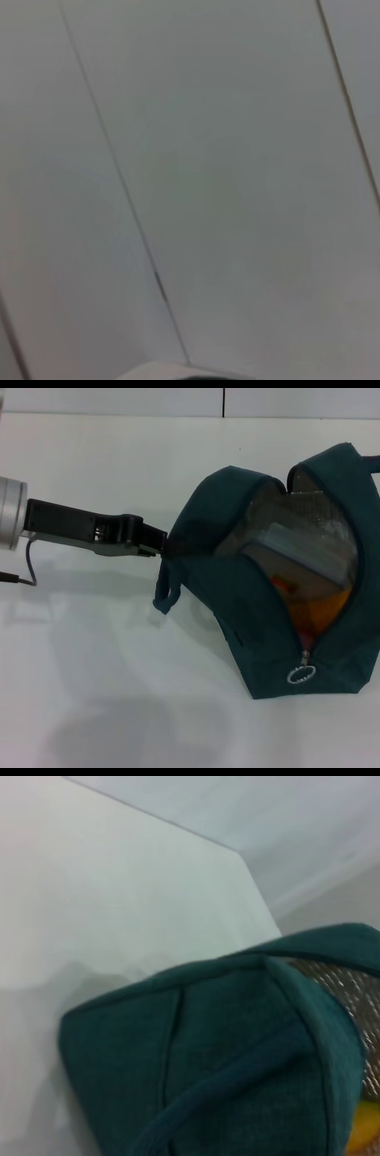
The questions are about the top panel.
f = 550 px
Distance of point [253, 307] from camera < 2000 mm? Yes.
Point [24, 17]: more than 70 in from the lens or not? No.
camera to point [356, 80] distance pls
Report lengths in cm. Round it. 46 cm.
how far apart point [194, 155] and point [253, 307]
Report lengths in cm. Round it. 19 cm.
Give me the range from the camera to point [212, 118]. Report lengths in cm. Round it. 61 cm.
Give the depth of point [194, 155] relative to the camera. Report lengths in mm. 649 mm.
